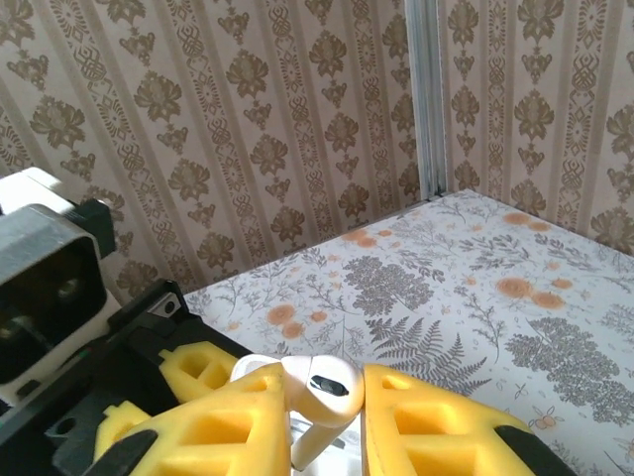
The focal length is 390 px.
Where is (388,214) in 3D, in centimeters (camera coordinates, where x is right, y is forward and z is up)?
(14.6, 82.4, 4.9)

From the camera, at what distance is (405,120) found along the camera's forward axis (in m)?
0.755

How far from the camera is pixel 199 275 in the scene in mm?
709

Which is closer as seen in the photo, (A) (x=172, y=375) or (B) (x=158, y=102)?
(A) (x=172, y=375)

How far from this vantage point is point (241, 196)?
68.5 cm

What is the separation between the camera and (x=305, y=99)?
664 mm

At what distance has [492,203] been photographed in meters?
0.683

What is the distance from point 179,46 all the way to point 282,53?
0.158 m

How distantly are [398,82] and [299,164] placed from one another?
0.790 feet

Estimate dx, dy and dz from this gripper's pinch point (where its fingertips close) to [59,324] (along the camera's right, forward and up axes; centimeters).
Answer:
(-8.8, 3.5, 0.6)

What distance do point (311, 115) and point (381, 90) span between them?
0.144 meters

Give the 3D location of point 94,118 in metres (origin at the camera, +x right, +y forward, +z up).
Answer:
(-0.327, 0.555, 0.173)

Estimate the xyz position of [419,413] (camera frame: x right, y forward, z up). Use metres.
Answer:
(0.019, 0.071, -0.033)

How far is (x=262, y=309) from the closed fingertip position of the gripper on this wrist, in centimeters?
47.1

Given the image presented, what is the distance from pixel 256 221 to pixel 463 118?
422mm

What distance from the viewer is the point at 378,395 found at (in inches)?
2.94

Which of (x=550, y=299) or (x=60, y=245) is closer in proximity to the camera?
(x=60, y=245)

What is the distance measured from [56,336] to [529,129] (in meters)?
0.633

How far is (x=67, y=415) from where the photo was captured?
0.132 metres

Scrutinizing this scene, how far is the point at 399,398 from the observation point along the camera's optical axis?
0.073m

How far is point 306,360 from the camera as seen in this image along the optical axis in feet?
0.288

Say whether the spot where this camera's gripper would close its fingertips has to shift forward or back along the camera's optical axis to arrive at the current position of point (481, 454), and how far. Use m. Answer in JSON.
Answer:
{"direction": "back", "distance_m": 0.036}

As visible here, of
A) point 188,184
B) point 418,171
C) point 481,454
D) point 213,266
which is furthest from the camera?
point 418,171

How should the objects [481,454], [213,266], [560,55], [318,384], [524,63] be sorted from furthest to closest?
[213,266]
[524,63]
[560,55]
[318,384]
[481,454]

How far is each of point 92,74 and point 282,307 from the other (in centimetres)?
42.1

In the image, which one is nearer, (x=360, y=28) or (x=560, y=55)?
(x=560, y=55)

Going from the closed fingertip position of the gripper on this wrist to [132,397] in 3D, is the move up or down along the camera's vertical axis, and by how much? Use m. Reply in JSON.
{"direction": "down", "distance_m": 0.032}
